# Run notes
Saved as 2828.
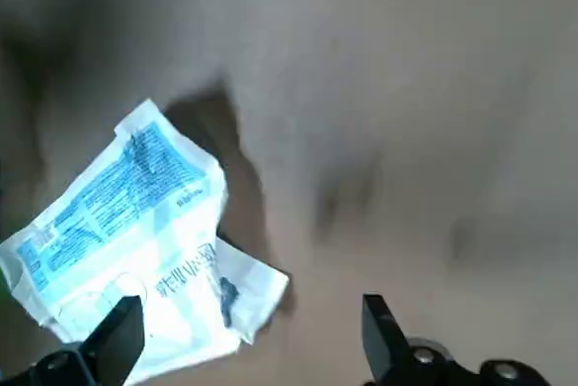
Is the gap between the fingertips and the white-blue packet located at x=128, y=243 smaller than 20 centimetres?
Yes
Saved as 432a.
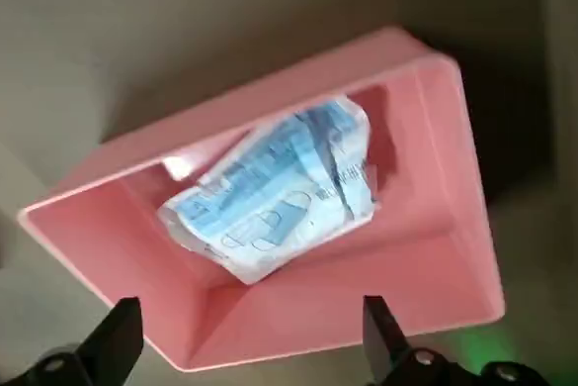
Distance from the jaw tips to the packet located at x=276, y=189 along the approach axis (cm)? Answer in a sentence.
To be level with the packet located at x=276, y=189, the gripper must still advance 19.7 centimetres.
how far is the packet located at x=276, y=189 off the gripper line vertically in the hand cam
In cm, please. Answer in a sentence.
The vertical component of the packet located at x=276, y=189's offset from the gripper axis, in the wrist image, is 1.1 centimetres up.
